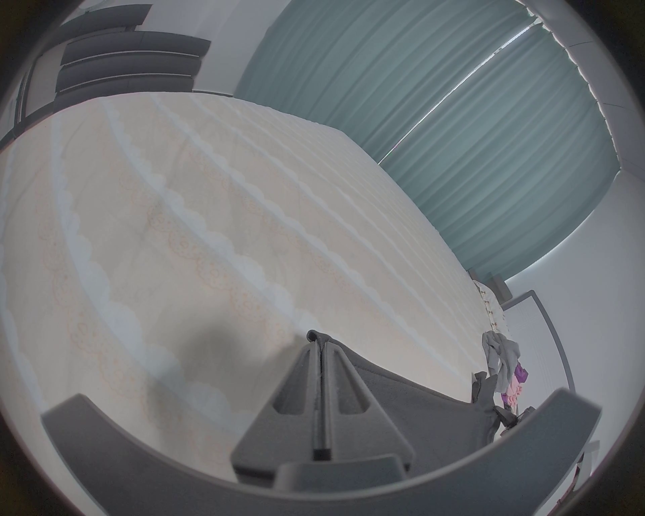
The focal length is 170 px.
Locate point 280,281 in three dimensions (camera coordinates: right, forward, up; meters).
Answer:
(-0.032, 0.130, -0.018)

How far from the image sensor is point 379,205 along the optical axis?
0.408 meters

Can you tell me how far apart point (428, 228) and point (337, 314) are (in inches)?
32.30

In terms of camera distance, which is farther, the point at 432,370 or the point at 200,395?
the point at 432,370

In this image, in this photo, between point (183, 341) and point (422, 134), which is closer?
point (183, 341)

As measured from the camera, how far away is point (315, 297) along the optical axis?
143mm

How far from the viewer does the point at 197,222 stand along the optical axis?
0.112m

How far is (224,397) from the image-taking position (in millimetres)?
69

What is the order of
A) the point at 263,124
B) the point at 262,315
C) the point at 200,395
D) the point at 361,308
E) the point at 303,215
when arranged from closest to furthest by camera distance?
1. the point at 200,395
2. the point at 262,315
3. the point at 361,308
4. the point at 303,215
5. the point at 263,124

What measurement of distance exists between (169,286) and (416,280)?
0.344 metres

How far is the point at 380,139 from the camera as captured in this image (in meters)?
1.187

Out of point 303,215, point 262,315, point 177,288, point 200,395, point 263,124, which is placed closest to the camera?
point 200,395

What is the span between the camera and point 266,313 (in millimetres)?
111

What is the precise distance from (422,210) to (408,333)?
1453mm

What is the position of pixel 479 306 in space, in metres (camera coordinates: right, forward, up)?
(0.903, 0.766, -0.282)

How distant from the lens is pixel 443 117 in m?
0.911

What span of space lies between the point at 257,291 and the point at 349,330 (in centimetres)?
8.6

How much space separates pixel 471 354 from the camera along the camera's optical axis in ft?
1.046

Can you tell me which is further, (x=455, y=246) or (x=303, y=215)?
(x=455, y=246)

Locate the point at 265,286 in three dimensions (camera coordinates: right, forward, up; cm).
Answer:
(-4.1, 12.1, -2.1)

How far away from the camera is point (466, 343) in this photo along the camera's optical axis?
331 mm

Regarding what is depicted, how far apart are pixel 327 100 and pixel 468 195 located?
142.2 centimetres

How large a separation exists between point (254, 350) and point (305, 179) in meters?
0.231
